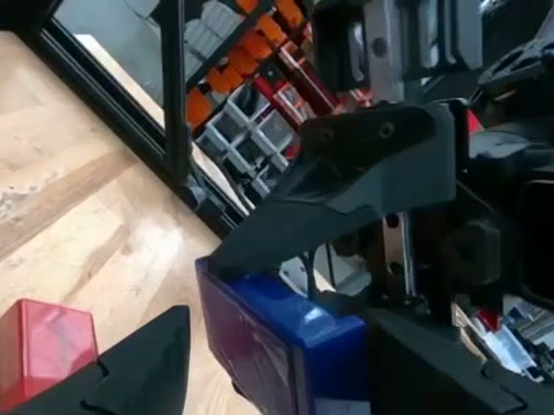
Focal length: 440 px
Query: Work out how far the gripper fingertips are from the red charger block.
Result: Estimated at 14.9cm.
